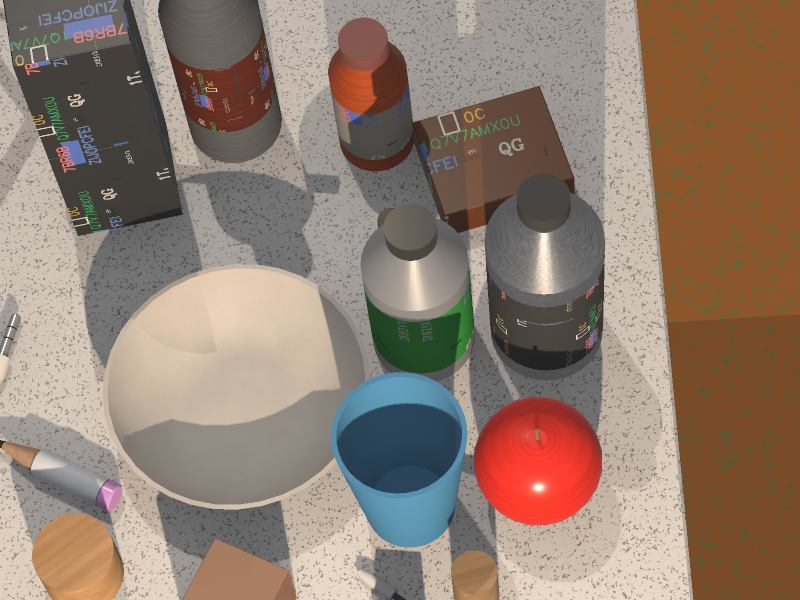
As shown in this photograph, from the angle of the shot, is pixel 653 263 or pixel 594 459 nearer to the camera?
pixel 594 459

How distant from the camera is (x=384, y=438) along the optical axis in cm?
147.5

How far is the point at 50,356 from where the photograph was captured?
61.45 inches

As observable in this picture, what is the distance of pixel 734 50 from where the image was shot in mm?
2717

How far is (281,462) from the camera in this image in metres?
1.514

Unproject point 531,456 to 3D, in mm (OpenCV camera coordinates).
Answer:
(75, 90, 1438)

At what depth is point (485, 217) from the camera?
1572mm

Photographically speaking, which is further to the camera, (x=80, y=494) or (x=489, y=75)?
(x=489, y=75)

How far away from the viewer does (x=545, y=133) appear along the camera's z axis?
1576mm

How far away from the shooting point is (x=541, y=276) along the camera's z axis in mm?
1419

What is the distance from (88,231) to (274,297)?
5.37 inches

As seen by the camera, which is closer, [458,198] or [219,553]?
[219,553]

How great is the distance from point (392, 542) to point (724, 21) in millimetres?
1371

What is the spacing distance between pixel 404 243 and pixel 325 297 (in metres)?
0.124

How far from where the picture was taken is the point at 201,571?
1.441m

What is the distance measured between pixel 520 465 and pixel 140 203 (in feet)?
1.018

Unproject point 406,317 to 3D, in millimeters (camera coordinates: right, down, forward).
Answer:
(4, 10, 1454)
